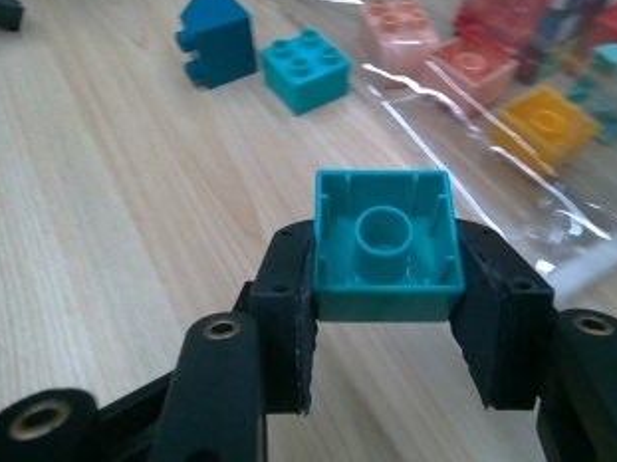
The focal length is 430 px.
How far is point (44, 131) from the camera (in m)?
0.194
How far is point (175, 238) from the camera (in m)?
0.167
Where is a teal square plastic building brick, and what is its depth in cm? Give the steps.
Location: (385, 268)
Edges: (388, 171), (388, 320)
Span in pixels = 320 - 171 = 149 px
Actual span ≈ 3.3 cm
Depth = focal length × actual span / span in pixels = 430 × 3.3 / 149 = 9.5 cm
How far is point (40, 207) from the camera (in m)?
0.172
